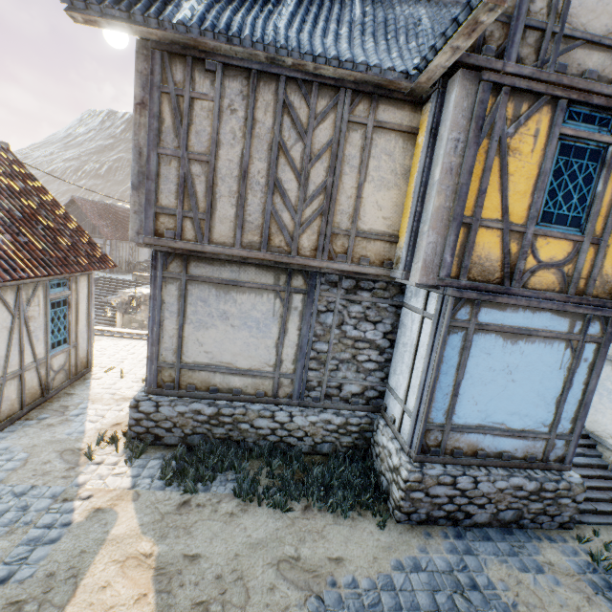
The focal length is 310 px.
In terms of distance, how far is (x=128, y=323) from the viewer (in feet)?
67.6

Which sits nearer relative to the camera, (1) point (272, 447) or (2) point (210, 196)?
(2) point (210, 196)

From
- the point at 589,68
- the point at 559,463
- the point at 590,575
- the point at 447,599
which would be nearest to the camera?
the point at 447,599

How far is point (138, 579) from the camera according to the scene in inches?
149

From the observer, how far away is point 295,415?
6.37 meters

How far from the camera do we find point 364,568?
432 cm

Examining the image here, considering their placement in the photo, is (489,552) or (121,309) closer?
(489,552)

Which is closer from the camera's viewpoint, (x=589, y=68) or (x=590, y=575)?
(x=589, y=68)

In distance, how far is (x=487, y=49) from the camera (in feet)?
13.5

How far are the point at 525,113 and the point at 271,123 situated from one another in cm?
376

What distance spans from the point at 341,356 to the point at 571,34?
600 cm

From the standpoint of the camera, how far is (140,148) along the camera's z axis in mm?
4855

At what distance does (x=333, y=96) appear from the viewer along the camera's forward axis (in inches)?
194

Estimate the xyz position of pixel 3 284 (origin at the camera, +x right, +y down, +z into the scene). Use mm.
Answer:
(-5567, -396, 5629)

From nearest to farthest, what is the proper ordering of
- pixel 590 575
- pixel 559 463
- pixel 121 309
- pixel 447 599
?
pixel 447 599 < pixel 590 575 < pixel 559 463 < pixel 121 309

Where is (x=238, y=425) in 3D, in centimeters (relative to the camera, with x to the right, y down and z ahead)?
(-138, 244, 628)

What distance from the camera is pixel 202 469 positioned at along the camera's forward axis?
5.45 meters

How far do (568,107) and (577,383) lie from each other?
14.4 feet

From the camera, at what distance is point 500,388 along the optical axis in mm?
5141

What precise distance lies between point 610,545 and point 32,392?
11550mm

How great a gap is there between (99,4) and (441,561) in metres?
9.15

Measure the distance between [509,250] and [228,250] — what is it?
4.49 metres

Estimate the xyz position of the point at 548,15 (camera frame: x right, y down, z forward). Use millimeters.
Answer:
(3280, -3927, 4141)
